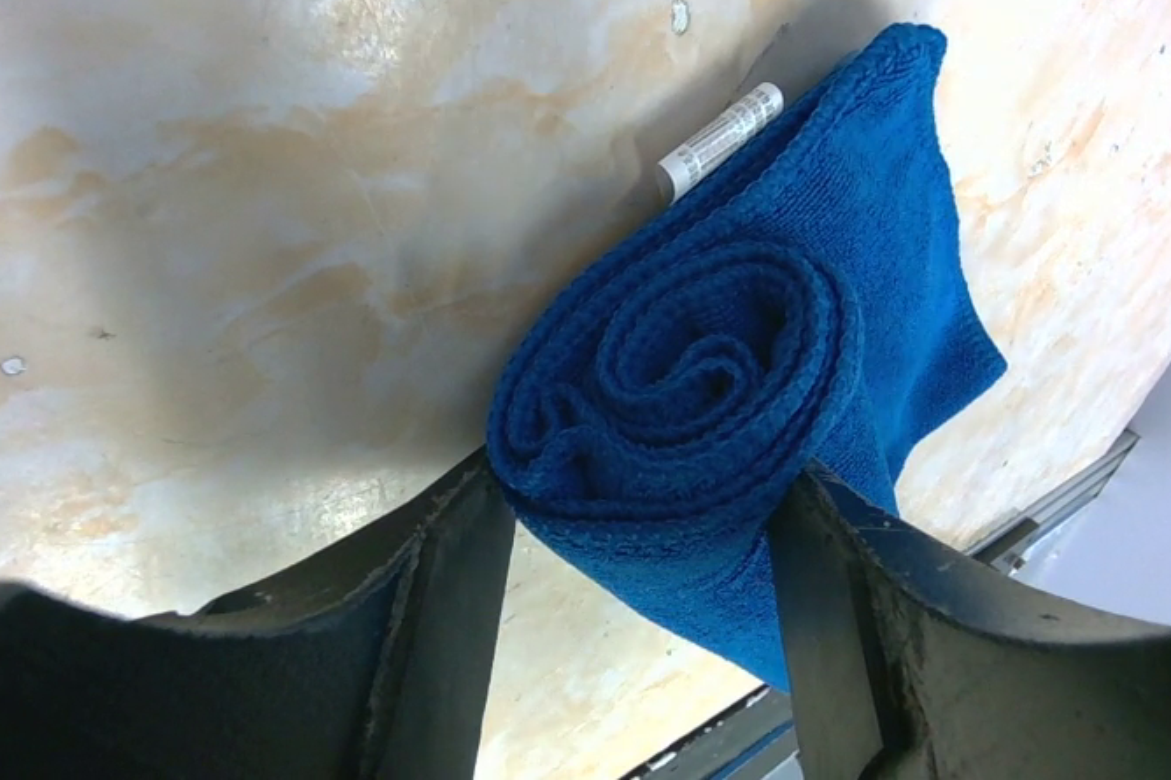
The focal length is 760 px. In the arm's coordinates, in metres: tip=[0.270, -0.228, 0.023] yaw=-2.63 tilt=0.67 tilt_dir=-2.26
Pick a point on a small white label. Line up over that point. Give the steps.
Small white label: at (691, 162)
Spot straight below the gripper: (634, 457)
Error right in the picture ≈ 0.020 m
Error up in the picture ≈ 0.052 m
Picture right, in the arm's axes = (cos(yaw), sin(yaw)) = (cos(-2.63), sin(-2.63)) = (-0.872, -0.490)
Picture up, in the arm's axes = (-sin(yaw), cos(yaw)) = (0.490, -0.872)
Move = error right × picture right + error up × picture up = 0.020 × (-0.872, -0.490) + 0.052 × (0.490, -0.872) = (0.008, -0.055) m
New position = tip + move = (0.270, -0.228) + (0.008, -0.055) = (0.278, -0.283) m
Distance to move = √(0.008² + (-0.055)²) = 0.056 m
Lined up before the move (within 0.02 m)? 0.056 ≥ 0.02, so no
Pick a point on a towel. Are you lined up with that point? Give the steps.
Towel: at (763, 342)
Spot straight below the gripper: (634, 457)
Error right in the picture ≈ 0.020 m
Error up in the picture ≈ 0.025 m
Picture right, in the arm's axes = (cos(yaw), sin(yaw)) = (cos(-2.63), sin(-2.63)) = (-0.872, -0.490)
Picture up, in the arm's axes = (-sin(yaw), cos(yaw)) = (0.490, -0.872)
Move = error right × picture right + error up × picture up = 0.020 × (-0.872, -0.490) + 0.025 × (0.490, -0.872) = (-0.005, -0.032) m
New position = tip + move = (0.270, -0.228) + (-0.005, -0.032) = (0.265, -0.260) m
Distance to move = √((-0.005)² + (-0.032)²) = 0.032 m
Lined up (within 0.02 m)? 0.032 ≥ 0.02, so no
